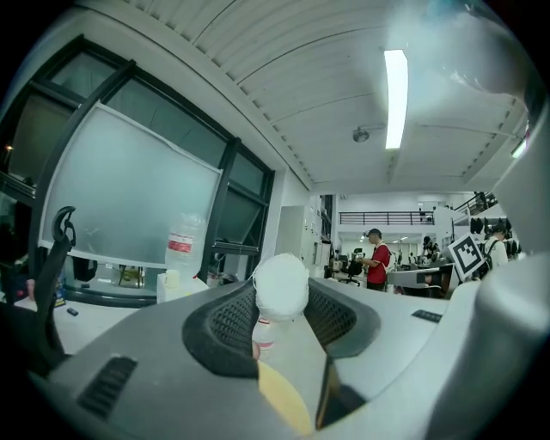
distance camera point (300,200)
Answer:
2.75 meters
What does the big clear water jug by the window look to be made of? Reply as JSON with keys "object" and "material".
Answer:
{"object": "water jug", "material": "plastic"}
Which is nearer to the camera, would you say: point (191,149) or point (326,138)?
Answer:
Point (191,149)
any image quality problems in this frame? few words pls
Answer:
Hazy smudge near the top right, fisheye distortion
Judging from the image, how far is point (191,149) from point (300,200)?
Answer:
2.17 meters
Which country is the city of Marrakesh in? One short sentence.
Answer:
Marrakesh is in Morocco.
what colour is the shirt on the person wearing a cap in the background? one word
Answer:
Red
What depth does the camera see the bottle seen at (265,333) at?
Answer:
0.97 meters
